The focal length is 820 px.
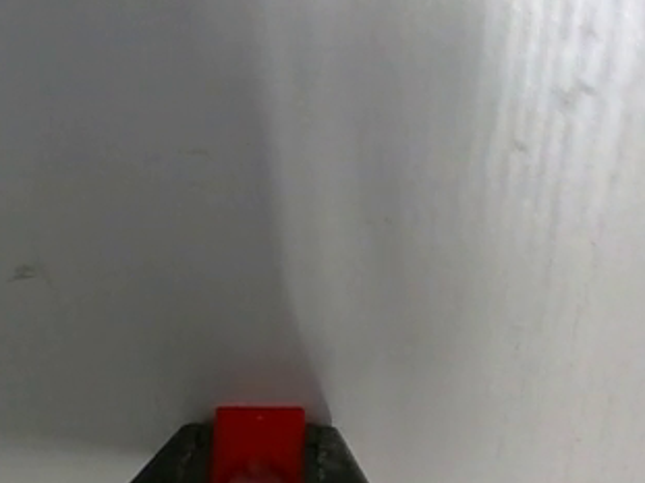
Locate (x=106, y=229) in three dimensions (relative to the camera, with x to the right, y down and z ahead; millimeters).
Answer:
(-33, -2, 123)

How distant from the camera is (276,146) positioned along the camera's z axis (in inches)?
4.68

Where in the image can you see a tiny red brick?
[256,444]

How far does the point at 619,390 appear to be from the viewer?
14.6 cm

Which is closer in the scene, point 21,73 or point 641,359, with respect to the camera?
point 21,73

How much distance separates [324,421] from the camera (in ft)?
0.476

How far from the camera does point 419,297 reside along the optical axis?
0.437ft

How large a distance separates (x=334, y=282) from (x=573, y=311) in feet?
0.133

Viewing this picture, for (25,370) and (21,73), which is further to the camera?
(25,370)

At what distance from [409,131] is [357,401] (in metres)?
0.050

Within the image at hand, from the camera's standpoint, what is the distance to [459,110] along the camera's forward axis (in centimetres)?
11.8

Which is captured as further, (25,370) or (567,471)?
(567,471)

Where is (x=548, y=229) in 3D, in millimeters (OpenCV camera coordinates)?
(35, -2, 128)

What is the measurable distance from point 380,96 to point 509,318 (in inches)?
1.77

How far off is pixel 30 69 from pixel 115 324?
42 millimetres

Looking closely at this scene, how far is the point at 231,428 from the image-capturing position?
0.137 m

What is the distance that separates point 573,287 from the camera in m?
0.134

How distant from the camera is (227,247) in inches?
4.97

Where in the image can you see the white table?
(575, 262)
